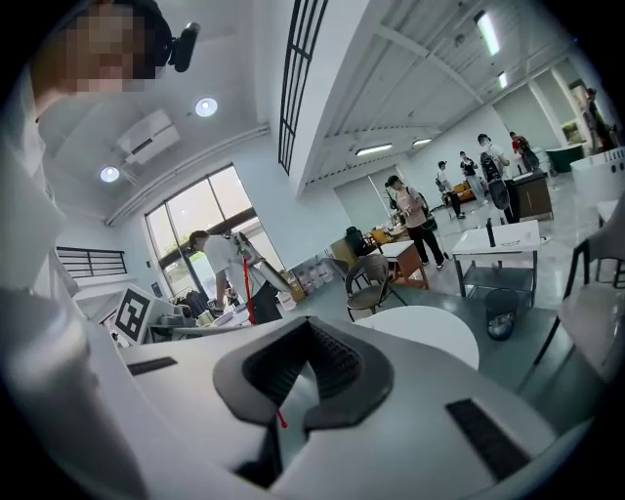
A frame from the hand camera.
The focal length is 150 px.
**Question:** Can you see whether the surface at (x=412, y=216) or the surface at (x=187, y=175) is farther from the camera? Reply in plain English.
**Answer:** That would be the surface at (x=187, y=175).

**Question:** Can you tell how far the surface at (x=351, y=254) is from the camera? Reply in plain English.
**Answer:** 4.25 m, roughly.

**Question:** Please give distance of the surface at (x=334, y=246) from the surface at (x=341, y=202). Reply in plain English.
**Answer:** Approximately 1.58 m.

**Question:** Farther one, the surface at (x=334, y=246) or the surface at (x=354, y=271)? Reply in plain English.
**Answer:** I think the surface at (x=334, y=246).

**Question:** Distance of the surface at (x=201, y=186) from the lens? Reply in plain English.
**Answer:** Around 4.05 m.

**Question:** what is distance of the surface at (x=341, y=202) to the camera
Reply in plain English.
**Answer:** 4.71 m, roughly.

